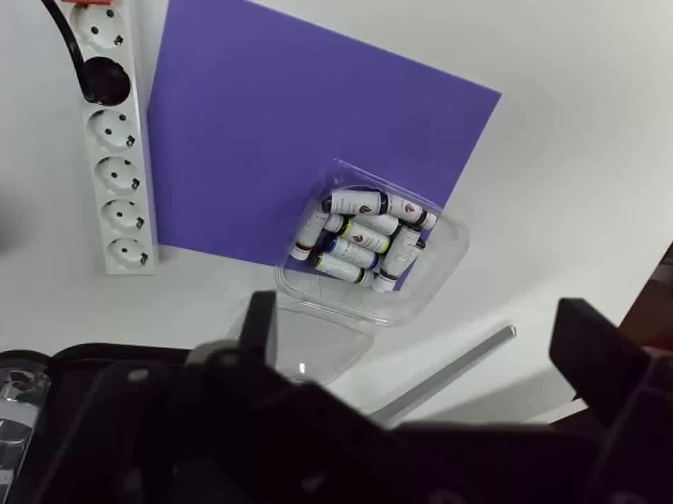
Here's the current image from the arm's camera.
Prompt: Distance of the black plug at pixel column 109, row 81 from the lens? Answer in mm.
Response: I'd say 410 millimeters.

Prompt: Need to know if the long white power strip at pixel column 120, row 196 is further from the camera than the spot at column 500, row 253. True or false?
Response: false

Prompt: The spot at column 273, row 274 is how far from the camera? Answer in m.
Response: Looks like 0.602 meters.

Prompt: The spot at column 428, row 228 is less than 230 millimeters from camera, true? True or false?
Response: false

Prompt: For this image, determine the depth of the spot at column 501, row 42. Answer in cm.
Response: Maybe 50.2 centimeters.

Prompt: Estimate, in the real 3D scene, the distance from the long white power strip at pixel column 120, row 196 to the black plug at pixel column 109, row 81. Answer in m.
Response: That's roughly 0.110 meters.

